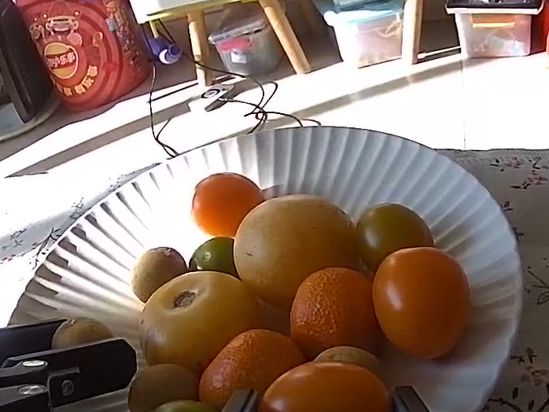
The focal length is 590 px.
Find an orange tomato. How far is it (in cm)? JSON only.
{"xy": [421, 297], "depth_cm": 17.9}
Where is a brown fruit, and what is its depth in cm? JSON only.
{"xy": [295, 237], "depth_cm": 21.8}
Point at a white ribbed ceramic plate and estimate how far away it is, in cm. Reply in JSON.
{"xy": [360, 170], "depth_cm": 26.8}
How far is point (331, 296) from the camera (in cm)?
19.4
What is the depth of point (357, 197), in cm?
26.4
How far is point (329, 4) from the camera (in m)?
1.08
